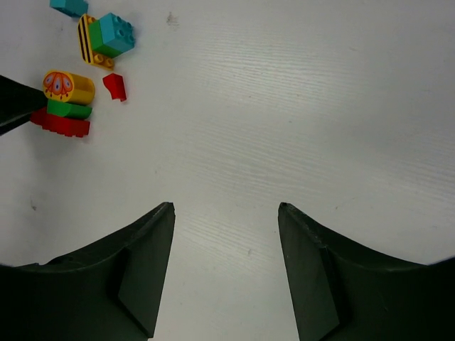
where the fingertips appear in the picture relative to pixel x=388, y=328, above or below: Above.
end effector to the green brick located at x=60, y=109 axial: 21 centimetres.
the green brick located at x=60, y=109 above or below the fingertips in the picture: Above.
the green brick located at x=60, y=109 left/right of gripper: Left.
